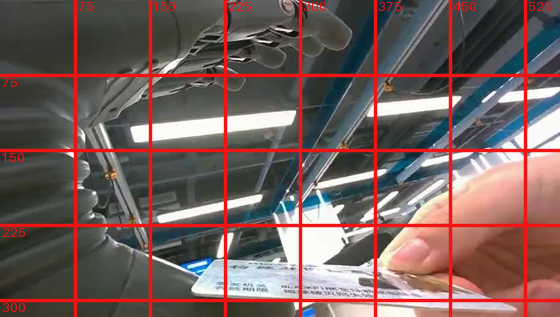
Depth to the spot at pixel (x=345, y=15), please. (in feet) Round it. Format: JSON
{"estimate_ft": 8}
